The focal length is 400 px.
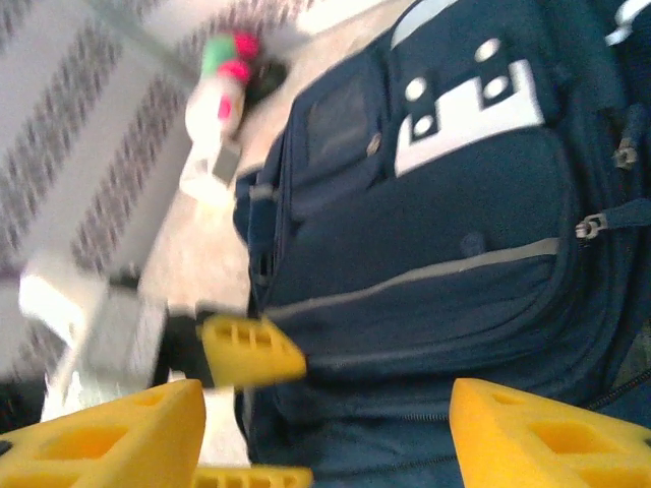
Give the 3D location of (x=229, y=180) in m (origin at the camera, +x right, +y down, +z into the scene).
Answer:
(-0.147, -0.104, 0.612)

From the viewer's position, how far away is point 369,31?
0.54 metres

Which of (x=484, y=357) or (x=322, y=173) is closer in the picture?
(x=484, y=357)

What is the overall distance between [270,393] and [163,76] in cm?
72.7

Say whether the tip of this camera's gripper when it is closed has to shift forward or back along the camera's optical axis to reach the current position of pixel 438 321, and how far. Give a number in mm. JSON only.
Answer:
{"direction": "forward", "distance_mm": 114}

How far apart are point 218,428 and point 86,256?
441 mm

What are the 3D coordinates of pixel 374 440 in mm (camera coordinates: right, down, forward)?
(26, 103, 212)

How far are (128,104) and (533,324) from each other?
0.79 meters

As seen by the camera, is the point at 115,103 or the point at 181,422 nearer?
the point at 181,422

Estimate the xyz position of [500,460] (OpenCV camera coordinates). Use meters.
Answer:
(0.031, 0.037, 0.070)

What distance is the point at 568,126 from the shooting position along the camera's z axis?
0.779ft

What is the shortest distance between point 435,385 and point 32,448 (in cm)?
17.5

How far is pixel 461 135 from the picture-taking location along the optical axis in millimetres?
283

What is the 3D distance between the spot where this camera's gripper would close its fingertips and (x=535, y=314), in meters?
0.12

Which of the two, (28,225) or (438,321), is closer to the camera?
(438,321)

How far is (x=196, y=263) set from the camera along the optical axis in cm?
58.4

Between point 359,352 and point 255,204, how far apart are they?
0.26 m

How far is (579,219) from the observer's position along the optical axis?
190mm

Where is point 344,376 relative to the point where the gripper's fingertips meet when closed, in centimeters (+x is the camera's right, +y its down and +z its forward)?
(1.0, 3.9, 13.9)

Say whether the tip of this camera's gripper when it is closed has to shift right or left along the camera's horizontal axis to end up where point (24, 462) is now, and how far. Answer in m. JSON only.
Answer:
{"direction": "left", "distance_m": 0.045}

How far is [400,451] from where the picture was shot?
204 mm

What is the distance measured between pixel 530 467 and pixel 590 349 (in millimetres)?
141

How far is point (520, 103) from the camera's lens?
0.845ft

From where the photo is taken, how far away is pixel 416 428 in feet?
0.66

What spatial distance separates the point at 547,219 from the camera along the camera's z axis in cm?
20.0

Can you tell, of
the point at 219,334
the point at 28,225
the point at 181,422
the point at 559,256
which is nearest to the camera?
the point at 181,422

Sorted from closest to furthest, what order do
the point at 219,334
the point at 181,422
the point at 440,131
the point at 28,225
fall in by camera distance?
the point at 181,422
the point at 219,334
the point at 440,131
the point at 28,225
